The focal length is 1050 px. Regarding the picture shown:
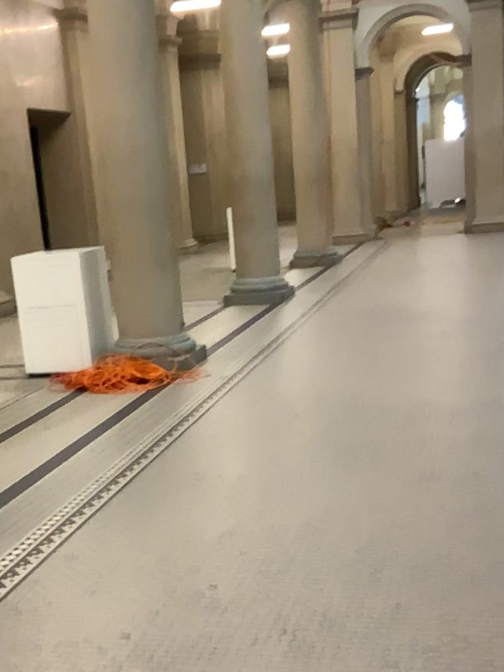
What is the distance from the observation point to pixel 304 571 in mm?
3920

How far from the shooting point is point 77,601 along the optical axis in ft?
12.4

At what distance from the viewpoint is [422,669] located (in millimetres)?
3097

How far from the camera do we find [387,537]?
421 centimetres

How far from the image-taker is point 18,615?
145 inches
